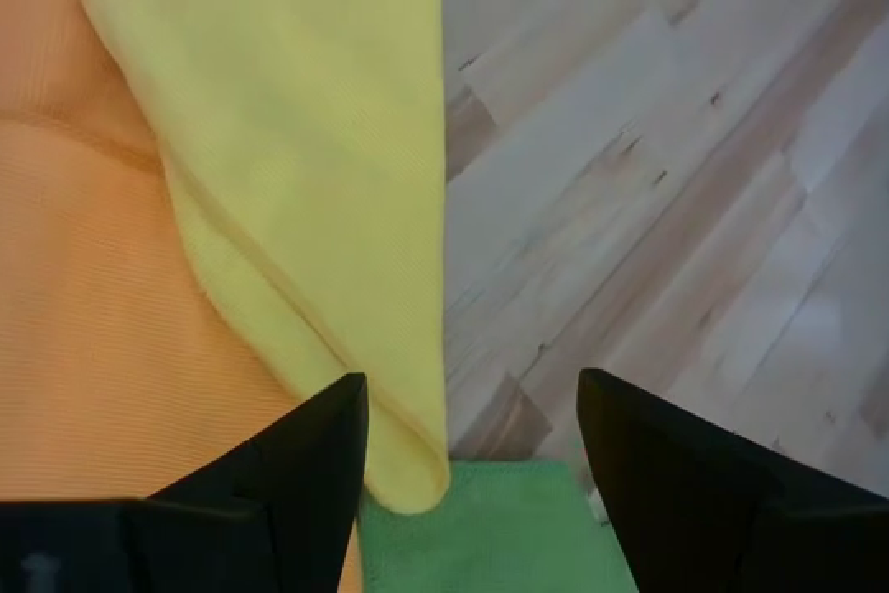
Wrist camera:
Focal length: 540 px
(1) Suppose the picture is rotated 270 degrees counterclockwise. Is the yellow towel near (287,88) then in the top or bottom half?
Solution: top
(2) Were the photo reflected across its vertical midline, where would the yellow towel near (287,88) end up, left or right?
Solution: right
